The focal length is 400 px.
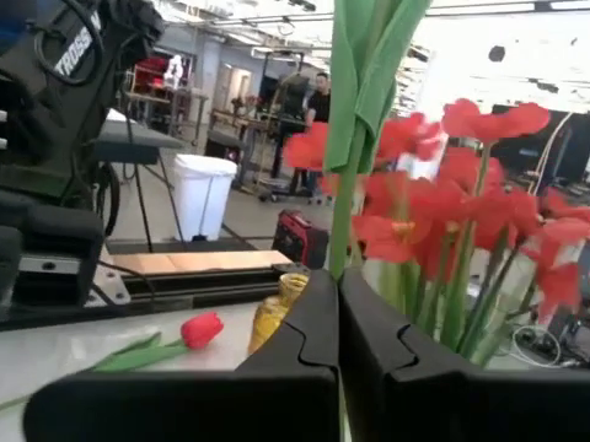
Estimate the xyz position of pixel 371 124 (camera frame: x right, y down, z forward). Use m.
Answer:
(0.020, -0.025, 0.104)

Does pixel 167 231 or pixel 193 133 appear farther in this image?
pixel 193 133

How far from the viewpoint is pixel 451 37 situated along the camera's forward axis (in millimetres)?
4401

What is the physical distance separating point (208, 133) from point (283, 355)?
483.8 cm

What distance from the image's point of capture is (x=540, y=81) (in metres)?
4.023

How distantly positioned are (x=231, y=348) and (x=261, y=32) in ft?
15.537

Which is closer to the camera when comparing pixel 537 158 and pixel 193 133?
pixel 537 158

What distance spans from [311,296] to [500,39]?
498.9 centimetres

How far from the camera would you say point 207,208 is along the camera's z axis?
312.8 centimetres

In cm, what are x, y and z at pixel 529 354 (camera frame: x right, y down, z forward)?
(147.0, 83.7, 244.9)

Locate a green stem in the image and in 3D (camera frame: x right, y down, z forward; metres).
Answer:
(357, 123), at (0.016, -0.026, 0.103)

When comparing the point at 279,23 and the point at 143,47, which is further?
the point at 279,23

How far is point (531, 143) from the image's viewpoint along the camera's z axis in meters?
2.658

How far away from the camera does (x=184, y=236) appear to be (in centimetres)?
313.5

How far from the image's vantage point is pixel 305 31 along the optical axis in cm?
461.8

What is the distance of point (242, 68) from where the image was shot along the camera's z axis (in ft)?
15.125

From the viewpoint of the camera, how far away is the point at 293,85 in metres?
4.700

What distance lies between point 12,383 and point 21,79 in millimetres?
256
